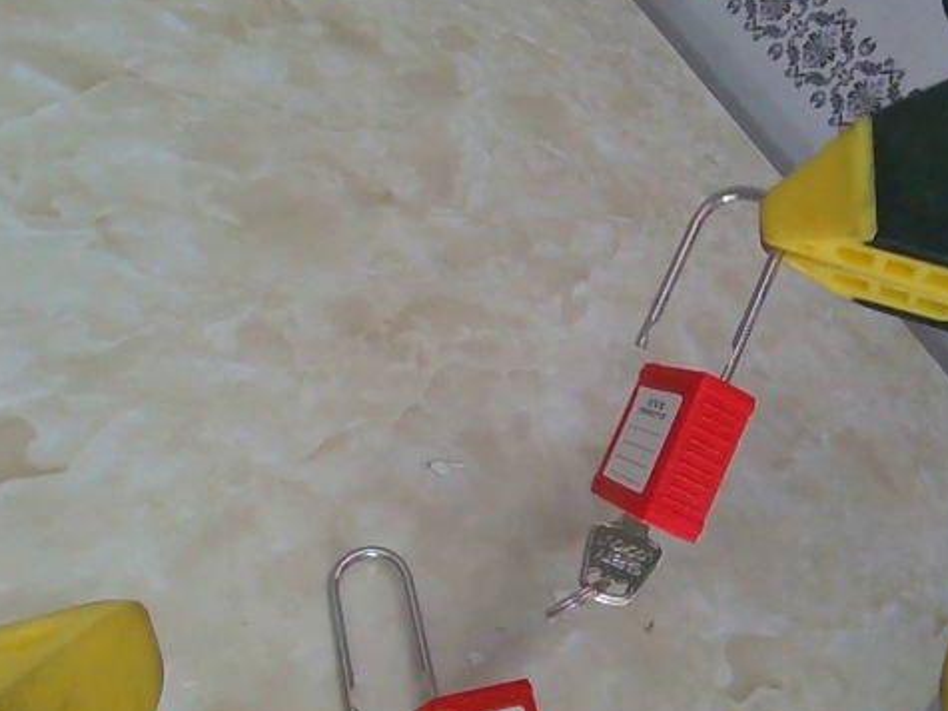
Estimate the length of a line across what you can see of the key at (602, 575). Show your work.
True size ≈ 1.9 cm
Endpoints: (580, 563), (635, 593)
Apparent size = sqrt((635 - 580)^2 + (593 - 563)^2) = 63 px
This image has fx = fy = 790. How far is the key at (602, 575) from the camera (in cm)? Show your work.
Distance from the camera = focal length * true size / apparent size = 790 * 1.9 / 63 = 23.8 cm
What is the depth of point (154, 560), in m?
0.25
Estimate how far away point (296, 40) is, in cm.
43.9
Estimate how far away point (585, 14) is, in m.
0.65
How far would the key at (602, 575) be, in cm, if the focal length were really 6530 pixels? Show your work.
Distance from the camera = focal length * true size / apparent size = 6530 * 1.9 / 63 = 196.9 cm
